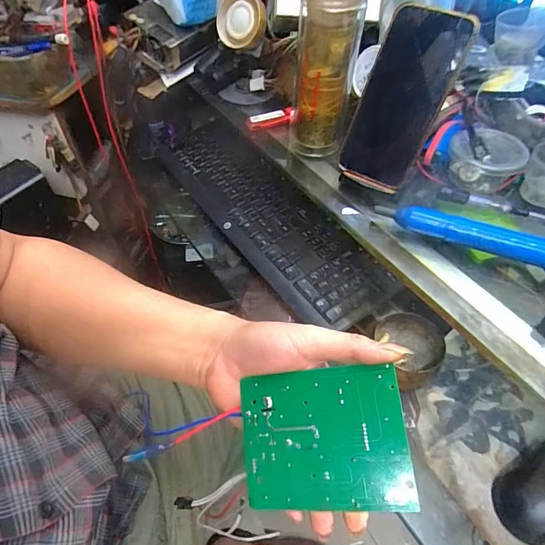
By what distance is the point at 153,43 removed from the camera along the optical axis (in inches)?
22.84

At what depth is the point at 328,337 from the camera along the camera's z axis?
28.2 centimetres

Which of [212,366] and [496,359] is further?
[496,359]

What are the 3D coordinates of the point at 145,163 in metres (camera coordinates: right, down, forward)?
(-0.232, -0.196, 0.708)

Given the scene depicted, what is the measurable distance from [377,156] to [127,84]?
0.428m

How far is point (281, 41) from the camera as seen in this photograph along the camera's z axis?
1.783 feet

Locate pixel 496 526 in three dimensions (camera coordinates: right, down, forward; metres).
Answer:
(0.211, 0.241, 0.377)

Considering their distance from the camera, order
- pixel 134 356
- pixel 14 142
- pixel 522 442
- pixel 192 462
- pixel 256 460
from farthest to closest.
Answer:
1. pixel 14 142
2. pixel 192 462
3. pixel 522 442
4. pixel 134 356
5. pixel 256 460

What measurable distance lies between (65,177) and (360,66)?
528 mm

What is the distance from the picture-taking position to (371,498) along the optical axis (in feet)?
0.825

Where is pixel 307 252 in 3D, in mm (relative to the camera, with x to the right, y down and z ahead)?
(47, -26, 554)

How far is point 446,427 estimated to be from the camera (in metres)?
0.430

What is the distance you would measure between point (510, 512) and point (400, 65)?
1.489ft

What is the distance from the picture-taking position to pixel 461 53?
15.84 inches

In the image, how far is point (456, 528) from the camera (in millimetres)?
377

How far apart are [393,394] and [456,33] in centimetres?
34.5

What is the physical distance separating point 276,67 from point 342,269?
0.293 m

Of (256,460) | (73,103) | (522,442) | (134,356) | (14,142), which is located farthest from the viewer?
(73,103)

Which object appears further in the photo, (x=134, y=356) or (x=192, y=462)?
(x=192, y=462)

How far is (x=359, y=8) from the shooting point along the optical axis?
40.0 centimetres

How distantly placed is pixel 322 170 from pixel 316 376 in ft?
0.970

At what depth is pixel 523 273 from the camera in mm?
442

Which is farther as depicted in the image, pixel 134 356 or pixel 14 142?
pixel 14 142
